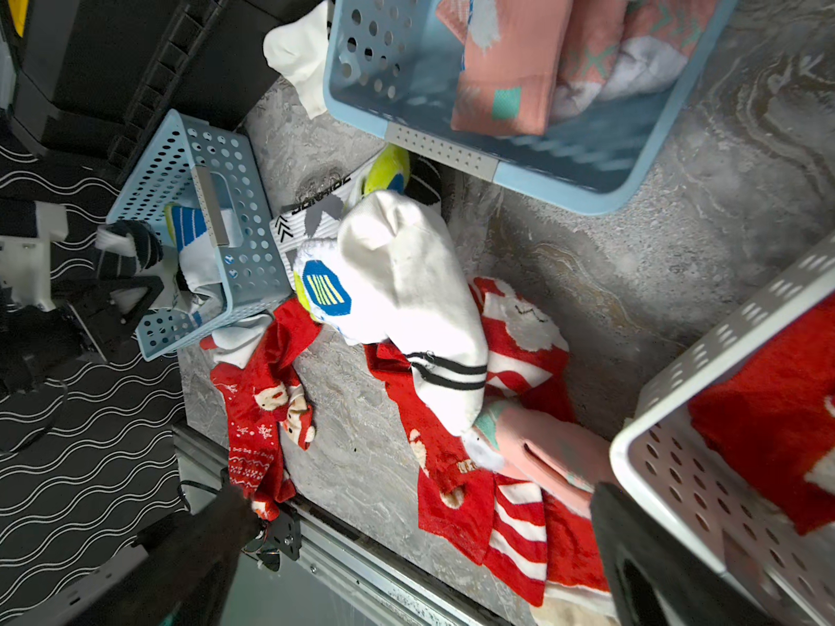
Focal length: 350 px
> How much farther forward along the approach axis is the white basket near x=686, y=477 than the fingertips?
7.0cm
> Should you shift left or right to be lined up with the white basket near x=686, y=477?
Right
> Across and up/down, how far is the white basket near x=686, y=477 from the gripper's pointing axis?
14.1cm right and 7.4cm down
